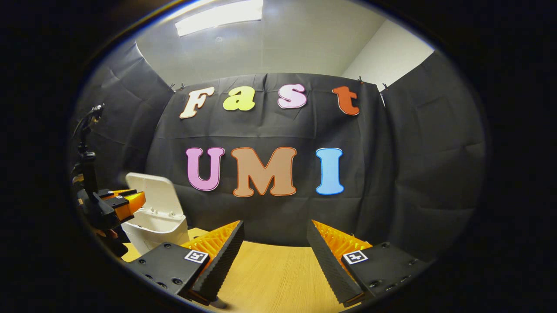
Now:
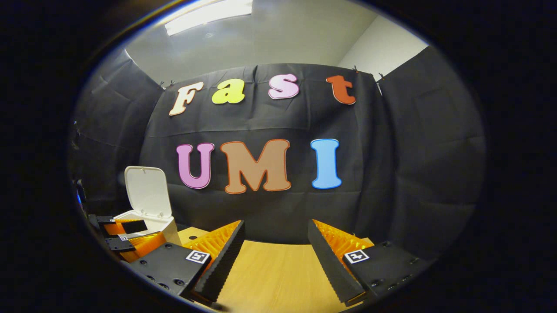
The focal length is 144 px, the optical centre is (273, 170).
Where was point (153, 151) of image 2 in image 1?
[162, 153]
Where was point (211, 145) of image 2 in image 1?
[222, 150]
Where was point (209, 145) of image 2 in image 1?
[219, 150]
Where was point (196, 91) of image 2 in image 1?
[207, 96]
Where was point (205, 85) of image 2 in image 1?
[216, 91]
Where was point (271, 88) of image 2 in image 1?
[280, 97]
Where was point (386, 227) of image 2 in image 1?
[385, 232]
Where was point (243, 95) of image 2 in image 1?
[253, 103]
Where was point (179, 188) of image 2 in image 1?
[186, 189]
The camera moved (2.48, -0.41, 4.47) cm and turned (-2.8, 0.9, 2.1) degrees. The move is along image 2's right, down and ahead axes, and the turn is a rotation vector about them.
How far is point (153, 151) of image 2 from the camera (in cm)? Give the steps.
Match in image 1: (162, 153)
Lens distortion: too large to triangulate
Estimated depth ≈ 81.4 cm
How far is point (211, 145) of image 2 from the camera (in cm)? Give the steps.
Match in image 1: (222, 150)
Lens distortion: too large to triangulate
Estimated depth ≈ 75.7 cm
